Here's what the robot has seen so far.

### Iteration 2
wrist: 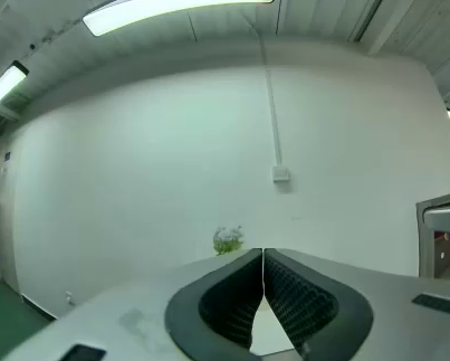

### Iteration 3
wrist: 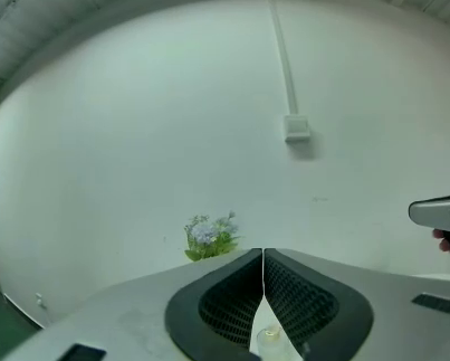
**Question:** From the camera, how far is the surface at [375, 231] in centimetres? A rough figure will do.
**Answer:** 48

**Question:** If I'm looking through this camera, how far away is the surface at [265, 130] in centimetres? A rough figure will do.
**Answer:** 57

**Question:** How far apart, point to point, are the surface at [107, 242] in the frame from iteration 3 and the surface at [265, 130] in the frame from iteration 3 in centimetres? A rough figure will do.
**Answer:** 79

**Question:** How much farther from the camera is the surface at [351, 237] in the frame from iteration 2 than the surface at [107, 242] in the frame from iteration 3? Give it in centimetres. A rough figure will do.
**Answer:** 14

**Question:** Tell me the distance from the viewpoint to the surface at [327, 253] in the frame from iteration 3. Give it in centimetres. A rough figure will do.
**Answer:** 51

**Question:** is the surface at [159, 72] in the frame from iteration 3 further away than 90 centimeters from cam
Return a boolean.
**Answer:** false

